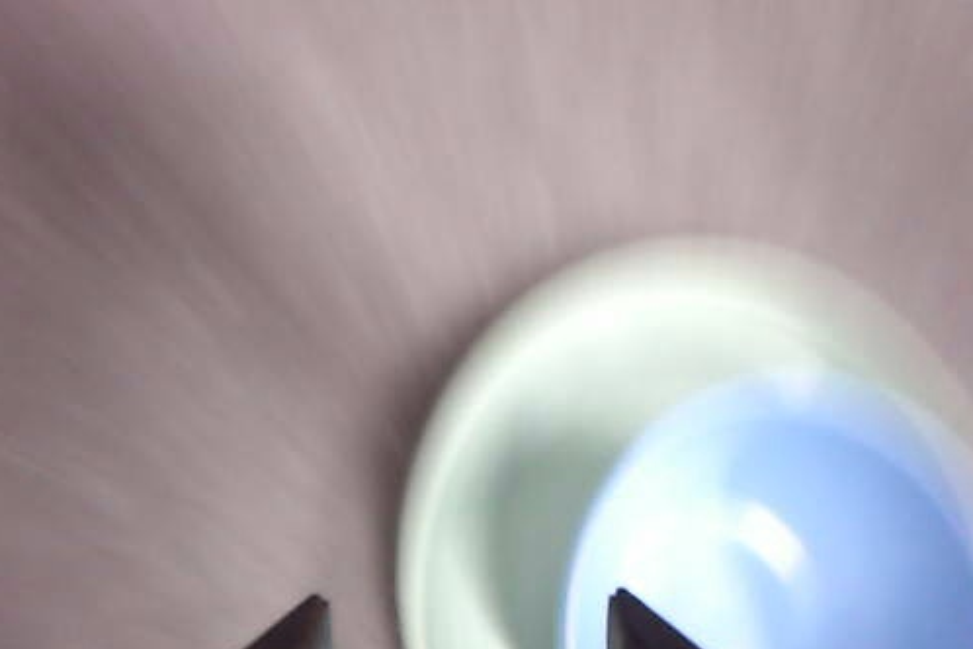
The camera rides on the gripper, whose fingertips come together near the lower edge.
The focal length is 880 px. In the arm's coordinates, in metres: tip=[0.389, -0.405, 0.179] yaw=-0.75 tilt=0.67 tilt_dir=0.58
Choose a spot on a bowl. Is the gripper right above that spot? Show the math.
Bowl: pixel (790, 601)
Spot straight below the gripper: (386, 645)
Error right in the picture ≈ 0.132 m
Error up in the picture ≈ 0.014 m
Picture right, in the arm's axes = (cos(yaw), sin(yaw)) = (cos(-0.75), sin(-0.75)) = (0.732, -0.682)
Picture up, in the arm's axes = (-sin(yaw), cos(yaw)) = (0.682, 0.732)
Move = error right × picture right + error up × picture up = 0.132 × (0.732, -0.682) + 0.014 × (0.682, 0.732) = (0.106, -0.080) m
New position = tip + move = (0.389, -0.405) + (0.106, -0.080) = (0.495, -0.485) m
Length of the move = √(0.106² + (-0.080)²) = 0.133 m
Lined up (within 0.02 m)? 0.133 ≥ 0.02, so no
